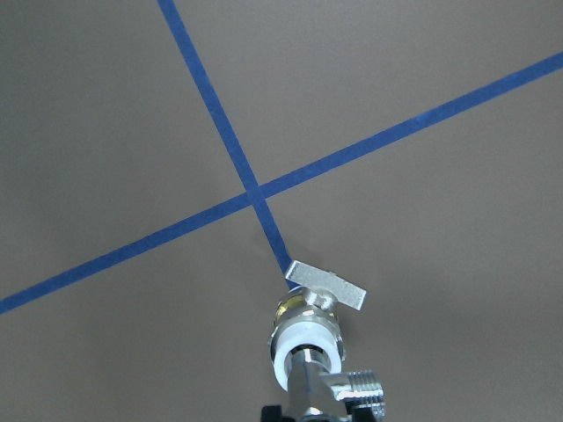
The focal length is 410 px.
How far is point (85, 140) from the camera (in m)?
0.29
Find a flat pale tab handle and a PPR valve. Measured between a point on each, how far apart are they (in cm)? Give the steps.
Flat pale tab handle: at (327, 287), depth ≈ 23.4 cm
PPR valve: at (305, 332), depth ≈ 20.3 cm
Difference in the image plane ≈ 2.2 cm
Depth difference = 23.4 - 20.3 = 3.1 cm
Straight-line distance = √(difference in the image plane² + depth difference²) = √(2.2² + 3.1²) = 3.8 cm
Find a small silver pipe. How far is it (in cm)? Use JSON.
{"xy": [316, 387], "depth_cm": 16.0}
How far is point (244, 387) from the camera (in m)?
0.30
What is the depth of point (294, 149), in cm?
28.1
